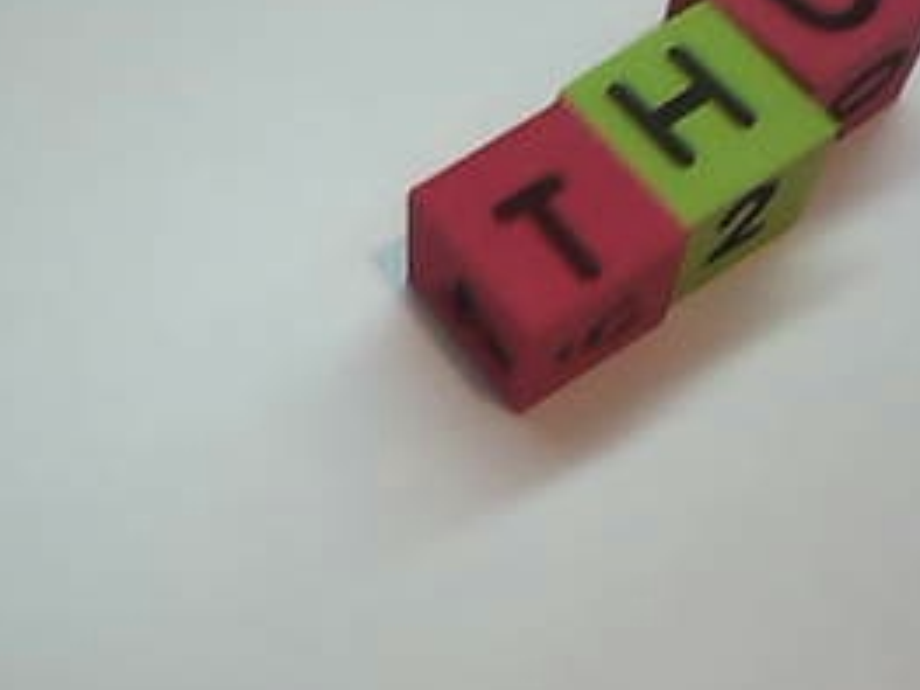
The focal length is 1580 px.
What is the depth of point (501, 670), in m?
0.391
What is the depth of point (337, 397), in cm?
42.9
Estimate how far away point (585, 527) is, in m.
0.407
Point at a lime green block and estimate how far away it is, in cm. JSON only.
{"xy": [697, 110], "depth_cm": 40.7}
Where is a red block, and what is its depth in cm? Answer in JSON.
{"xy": [540, 253], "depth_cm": 39.0}
